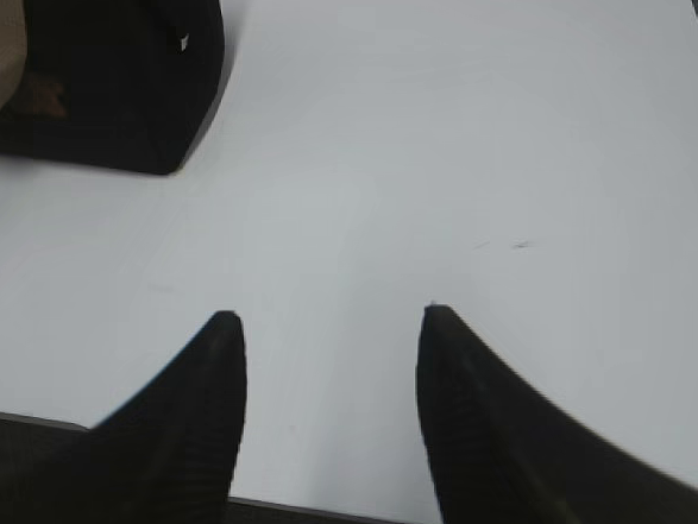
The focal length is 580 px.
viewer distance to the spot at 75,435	0.33 m
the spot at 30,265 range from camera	0.38 m
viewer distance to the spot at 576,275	0.37 m
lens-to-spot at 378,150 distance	0.42 m
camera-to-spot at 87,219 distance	0.39 m
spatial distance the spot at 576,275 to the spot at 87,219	0.32 m
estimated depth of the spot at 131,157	0.40 m
